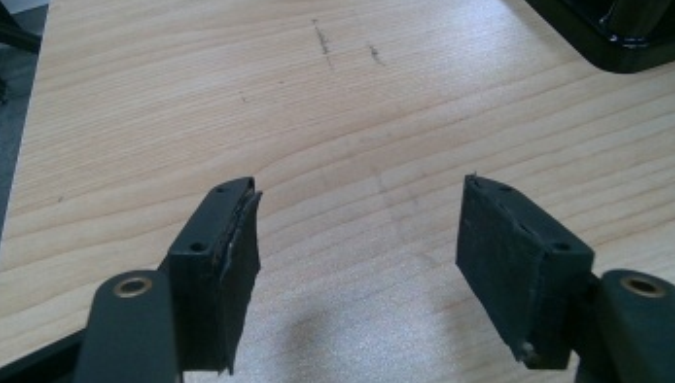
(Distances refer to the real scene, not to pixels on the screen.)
The Euclidean distance from point (65, 162) to point (526, 382) measures 192 millimetres.
The vector from point (639, 300) to point (298, 380) has a length of 89 millimetres.
In this image, the depth of point (65, 162) is roughly 178 millimetres.
Relative to the camera, point (331, 230) sits at a depth of 148 millimetres.
The estimated distance from point (417, 51) to point (463, 70) is 24 millimetres.
Point (526, 382) appears at a camera distance of 116 millimetres.
Point (463, 70) has a depth from the camera of 184 millimetres.
In this image, the depth of point (417, 51) is roughly 194 millimetres.
